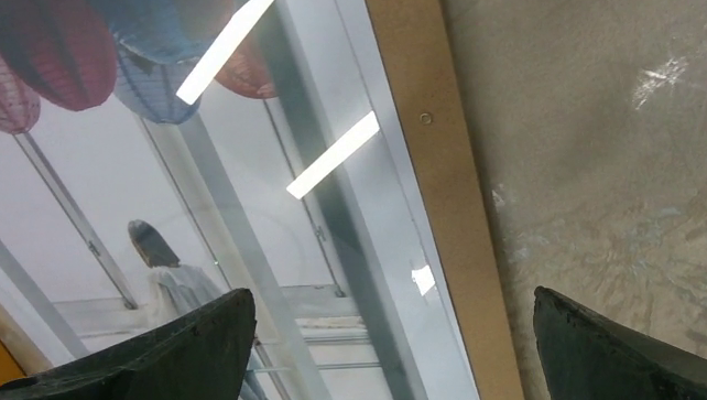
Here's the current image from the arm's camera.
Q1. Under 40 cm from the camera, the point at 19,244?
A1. Yes

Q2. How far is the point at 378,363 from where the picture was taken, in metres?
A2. Around 0.242 m

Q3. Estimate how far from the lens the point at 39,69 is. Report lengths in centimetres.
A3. Around 21.8 cm

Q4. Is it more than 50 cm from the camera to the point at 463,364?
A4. No

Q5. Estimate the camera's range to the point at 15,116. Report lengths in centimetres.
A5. Around 23.9 cm

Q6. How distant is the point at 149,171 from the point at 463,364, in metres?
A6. Around 0.171 m

